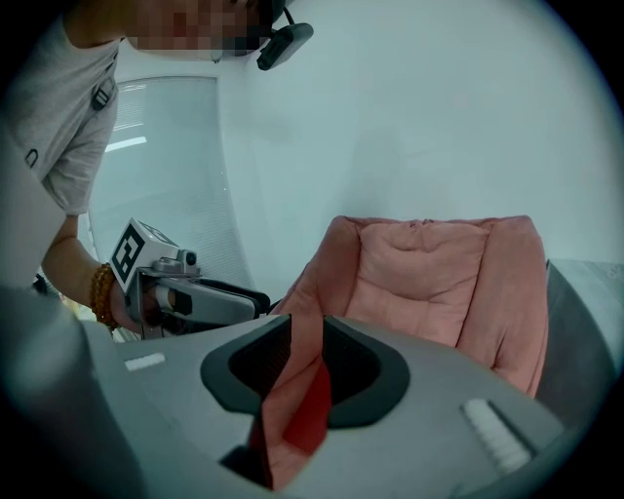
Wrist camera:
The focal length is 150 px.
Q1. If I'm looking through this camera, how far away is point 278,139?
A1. 85.0 centimeters

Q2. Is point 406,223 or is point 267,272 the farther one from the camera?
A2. point 267,272

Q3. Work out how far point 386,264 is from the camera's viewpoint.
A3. 40.1 centimeters

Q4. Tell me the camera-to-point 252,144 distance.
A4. 109.9 centimeters

